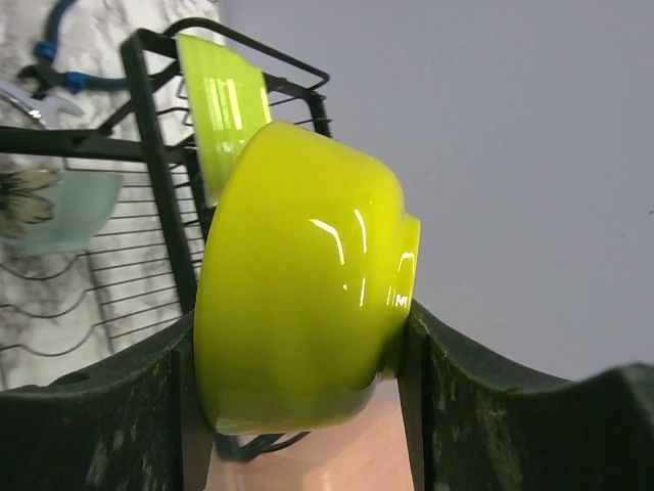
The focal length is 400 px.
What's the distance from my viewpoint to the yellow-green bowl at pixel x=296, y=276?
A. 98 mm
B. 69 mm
A
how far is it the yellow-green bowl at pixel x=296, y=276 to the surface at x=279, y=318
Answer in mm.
11 mm
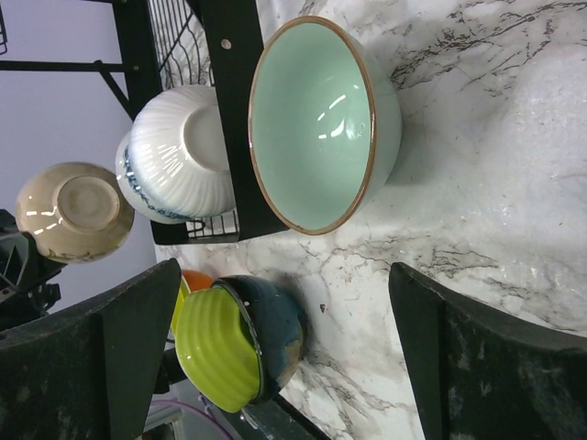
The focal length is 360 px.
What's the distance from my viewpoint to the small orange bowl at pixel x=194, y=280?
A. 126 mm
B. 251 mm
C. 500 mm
C
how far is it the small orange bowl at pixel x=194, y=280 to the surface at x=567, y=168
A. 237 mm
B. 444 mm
B
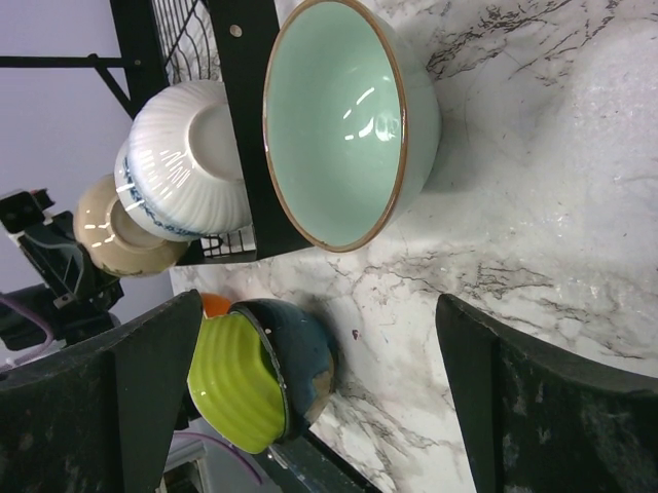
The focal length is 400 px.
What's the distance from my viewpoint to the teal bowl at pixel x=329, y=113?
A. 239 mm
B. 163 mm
A
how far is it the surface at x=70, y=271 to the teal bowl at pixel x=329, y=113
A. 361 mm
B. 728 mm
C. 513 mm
A
